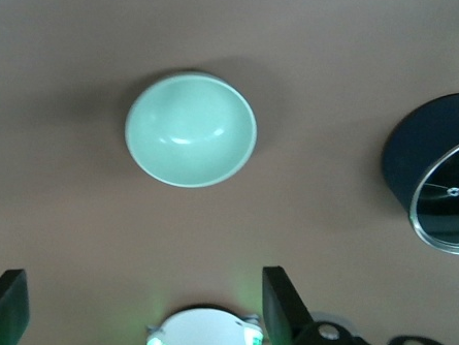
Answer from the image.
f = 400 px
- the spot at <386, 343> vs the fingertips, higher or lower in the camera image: lower
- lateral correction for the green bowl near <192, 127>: right
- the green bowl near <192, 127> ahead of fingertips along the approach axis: 0.307 meters
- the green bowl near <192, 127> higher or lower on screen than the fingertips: higher
